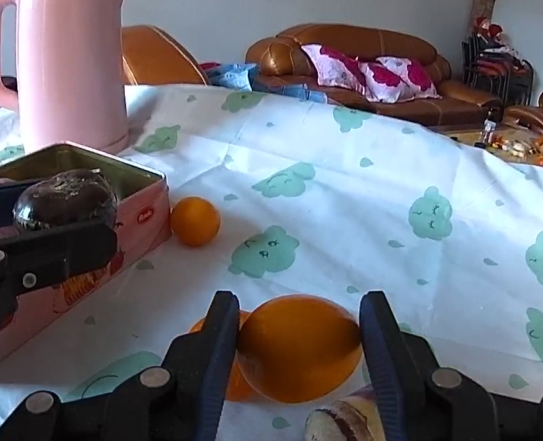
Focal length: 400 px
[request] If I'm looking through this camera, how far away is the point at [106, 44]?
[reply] That's 377 millimeters.
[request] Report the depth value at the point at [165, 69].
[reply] It's 1283 millimeters away.
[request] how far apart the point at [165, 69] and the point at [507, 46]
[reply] Close to 3982 millimeters.
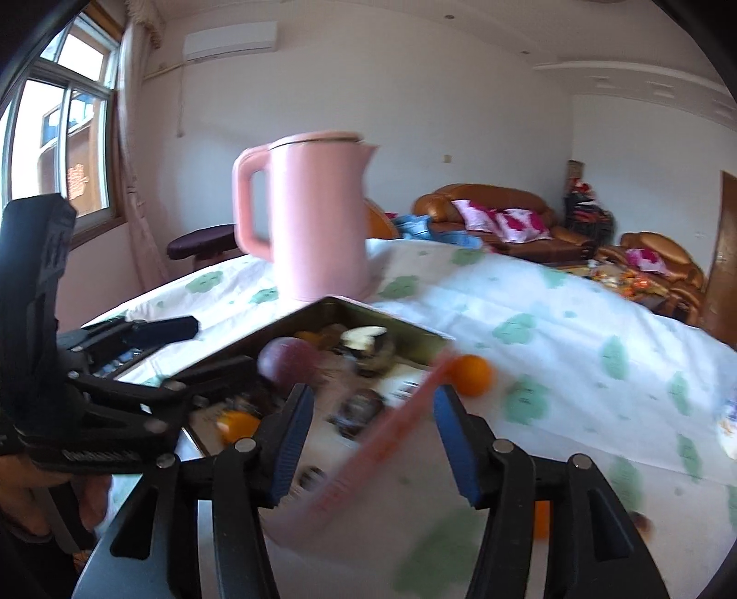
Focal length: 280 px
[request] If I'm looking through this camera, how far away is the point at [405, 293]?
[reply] That's 404 millimeters.
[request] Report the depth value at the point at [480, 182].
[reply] It's 2776 millimeters away.
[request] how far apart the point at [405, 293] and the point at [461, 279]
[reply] Close to 84 millimeters.
